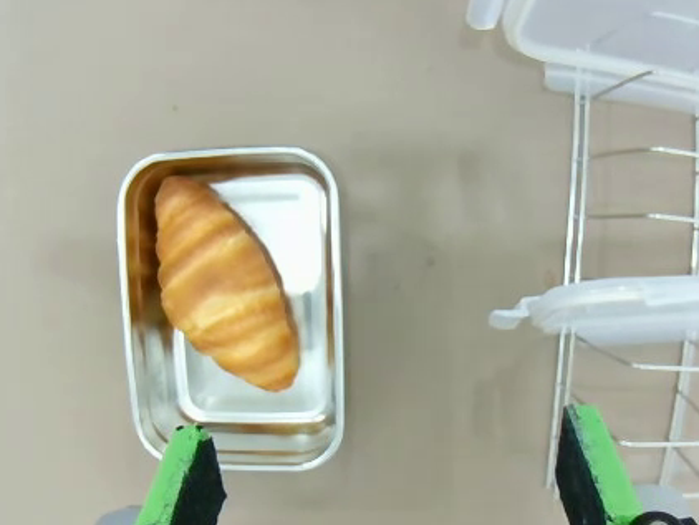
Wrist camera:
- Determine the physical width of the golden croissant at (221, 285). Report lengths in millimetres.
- From the image, the width of the golden croissant at (221, 285) is estimated at 71 mm.
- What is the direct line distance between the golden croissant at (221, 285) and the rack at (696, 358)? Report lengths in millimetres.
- Between the golden croissant at (221, 285) and the rack at (696, 358), the distance is 322 mm.
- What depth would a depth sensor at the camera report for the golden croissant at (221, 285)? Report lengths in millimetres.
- The range from the camera to the golden croissant at (221, 285) is 335 mm.
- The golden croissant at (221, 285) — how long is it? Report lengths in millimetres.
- Along its longest axis, the golden croissant at (221, 285) measures 132 mm.
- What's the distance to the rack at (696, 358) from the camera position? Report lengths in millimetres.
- From where the picture was taken, the rack at (696, 358) is about 385 mm away.
